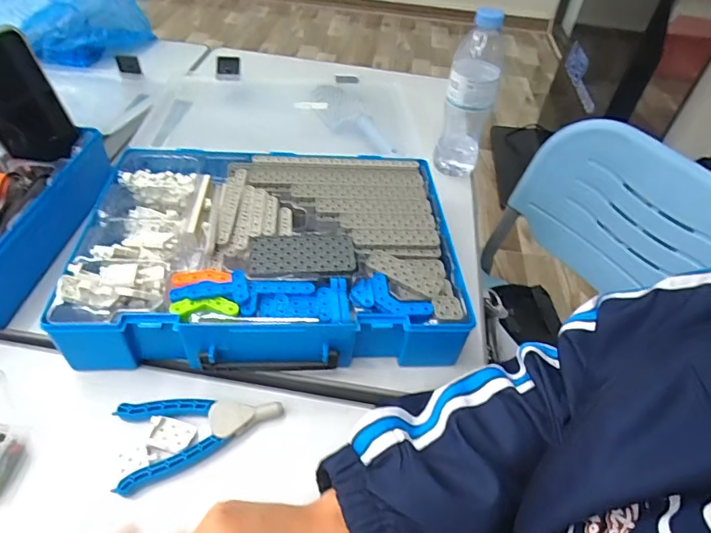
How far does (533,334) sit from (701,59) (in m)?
2.105

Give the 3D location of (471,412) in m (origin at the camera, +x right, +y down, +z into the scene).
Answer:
(0.088, 0.111, 0.358)

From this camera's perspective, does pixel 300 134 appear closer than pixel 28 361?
No

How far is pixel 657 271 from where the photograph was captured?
69.9cm

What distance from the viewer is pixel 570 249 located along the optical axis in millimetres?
812

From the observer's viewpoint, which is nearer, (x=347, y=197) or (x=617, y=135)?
(x=347, y=197)

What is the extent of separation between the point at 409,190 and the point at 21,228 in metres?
0.393

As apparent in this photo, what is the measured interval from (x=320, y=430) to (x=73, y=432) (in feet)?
0.658

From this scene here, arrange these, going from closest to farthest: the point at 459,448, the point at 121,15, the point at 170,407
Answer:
the point at 459,448 < the point at 170,407 < the point at 121,15

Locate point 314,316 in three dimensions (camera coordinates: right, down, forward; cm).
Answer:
(-3.6, 4.3, 40.9)

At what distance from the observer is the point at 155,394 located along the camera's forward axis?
41.5 centimetres

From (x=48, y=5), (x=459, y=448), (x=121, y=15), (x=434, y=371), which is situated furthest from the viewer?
(x=121, y=15)

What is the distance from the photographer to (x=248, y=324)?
396 millimetres

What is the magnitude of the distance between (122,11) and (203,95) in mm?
302

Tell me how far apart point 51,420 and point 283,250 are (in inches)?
9.47

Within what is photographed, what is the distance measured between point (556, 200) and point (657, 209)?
143 millimetres

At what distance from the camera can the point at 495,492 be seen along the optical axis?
1.022 feet

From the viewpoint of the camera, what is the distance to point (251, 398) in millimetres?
417

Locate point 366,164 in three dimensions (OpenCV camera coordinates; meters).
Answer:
(0.013, -0.123, 0.565)

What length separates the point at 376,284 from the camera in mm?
433

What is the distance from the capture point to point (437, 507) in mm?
306

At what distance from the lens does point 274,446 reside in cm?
40.0
